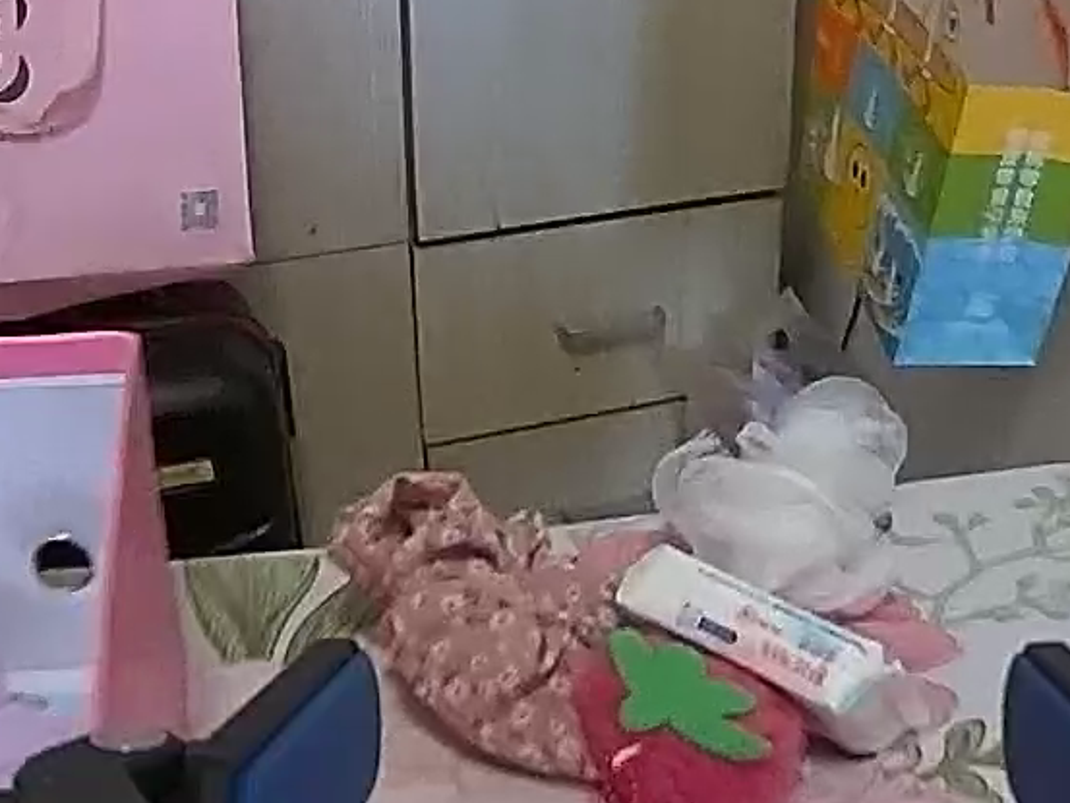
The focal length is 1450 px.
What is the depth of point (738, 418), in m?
1.285
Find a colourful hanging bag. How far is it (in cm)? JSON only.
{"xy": [952, 223], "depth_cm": 86.5}
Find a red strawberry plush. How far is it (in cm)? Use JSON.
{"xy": [691, 755], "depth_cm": 36.0}
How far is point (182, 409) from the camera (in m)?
0.909
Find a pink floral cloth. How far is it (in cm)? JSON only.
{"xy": [469, 610], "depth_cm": 38.8}
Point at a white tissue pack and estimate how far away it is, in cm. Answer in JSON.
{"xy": [778, 649], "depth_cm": 38.4}
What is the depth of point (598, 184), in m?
1.240
